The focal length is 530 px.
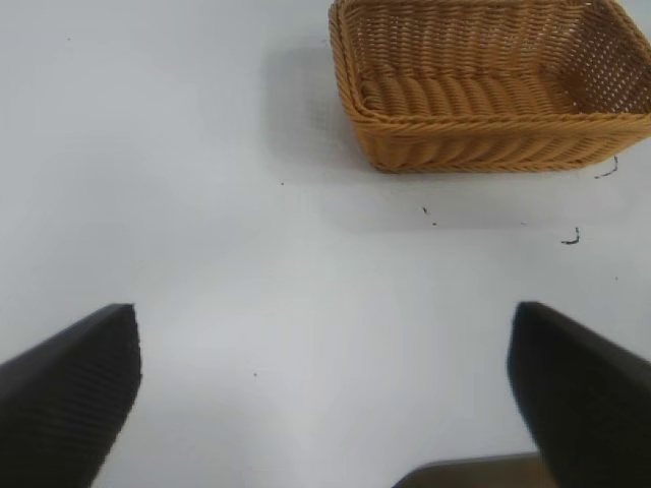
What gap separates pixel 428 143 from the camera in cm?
37.7

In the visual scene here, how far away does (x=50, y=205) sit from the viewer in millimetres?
393

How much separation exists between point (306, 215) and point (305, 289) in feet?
0.215

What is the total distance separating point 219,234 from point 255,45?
23.2 centimetres

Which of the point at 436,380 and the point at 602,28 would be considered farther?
the point at 602,28

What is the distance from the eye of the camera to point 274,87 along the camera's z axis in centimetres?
48.9

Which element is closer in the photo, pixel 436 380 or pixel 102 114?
pixel 436 380

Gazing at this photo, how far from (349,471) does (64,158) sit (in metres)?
0.320

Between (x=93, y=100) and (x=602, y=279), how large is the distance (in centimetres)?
43.9

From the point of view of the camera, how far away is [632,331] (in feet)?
1.175

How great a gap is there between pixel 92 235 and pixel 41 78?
192 millimetres

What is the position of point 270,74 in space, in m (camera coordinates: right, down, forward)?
(-0.059, -0.148, 0.499)

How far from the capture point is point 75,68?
487 mm

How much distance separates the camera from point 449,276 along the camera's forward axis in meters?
0.376

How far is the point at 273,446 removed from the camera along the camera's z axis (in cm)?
30.2

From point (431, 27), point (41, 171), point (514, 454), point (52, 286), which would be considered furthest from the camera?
point (431, 27)

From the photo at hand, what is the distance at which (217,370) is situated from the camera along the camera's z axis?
32.6 cm

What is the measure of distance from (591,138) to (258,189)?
254 mm

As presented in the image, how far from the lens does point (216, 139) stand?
444 millimetres

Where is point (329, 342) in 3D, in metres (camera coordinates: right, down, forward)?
(-0.002, 0.072, 0.341)

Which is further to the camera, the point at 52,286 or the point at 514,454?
the point at 52,286

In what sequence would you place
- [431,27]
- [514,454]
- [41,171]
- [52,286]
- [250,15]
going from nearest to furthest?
[514,454] < [52,286] < [41,171] < [431,27] < [250,15]

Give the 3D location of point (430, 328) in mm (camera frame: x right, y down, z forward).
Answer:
(66, 66, 351)
